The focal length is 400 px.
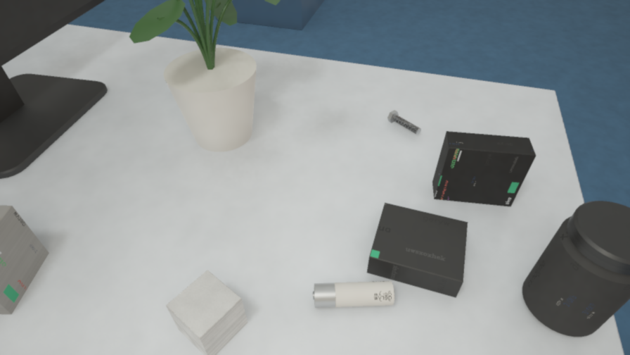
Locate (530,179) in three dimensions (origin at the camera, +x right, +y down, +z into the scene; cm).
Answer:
(25.8, 0.3, 47.7)

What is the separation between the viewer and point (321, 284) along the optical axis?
35.4cm

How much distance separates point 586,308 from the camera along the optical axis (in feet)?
1.00

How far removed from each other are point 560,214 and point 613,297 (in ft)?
0.54

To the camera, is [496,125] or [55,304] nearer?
[55,304]

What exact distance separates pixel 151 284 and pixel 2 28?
418 mm

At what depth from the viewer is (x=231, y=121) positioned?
0.48 meters

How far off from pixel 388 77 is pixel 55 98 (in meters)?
0.51

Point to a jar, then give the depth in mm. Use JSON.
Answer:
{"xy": [582, 270], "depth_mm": 288}

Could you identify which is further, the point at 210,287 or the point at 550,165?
the point at 550,165

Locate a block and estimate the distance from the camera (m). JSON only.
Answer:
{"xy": [208, 313], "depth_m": 0.310}

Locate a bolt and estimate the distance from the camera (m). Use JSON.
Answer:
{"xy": [403, 122], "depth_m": 0.544}

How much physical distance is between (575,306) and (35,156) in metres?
0.60

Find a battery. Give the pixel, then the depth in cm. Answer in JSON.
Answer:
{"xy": [353, 294], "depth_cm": 34.7}

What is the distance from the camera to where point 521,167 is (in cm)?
40.5

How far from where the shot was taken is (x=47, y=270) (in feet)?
1.27

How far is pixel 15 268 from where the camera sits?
358 millimetres

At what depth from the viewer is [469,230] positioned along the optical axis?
0.42 meters

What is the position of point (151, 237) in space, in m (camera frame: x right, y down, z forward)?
(-0.171, 0.062, 0.417)

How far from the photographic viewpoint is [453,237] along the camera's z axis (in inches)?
14.99

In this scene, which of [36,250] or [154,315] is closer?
[154,315]
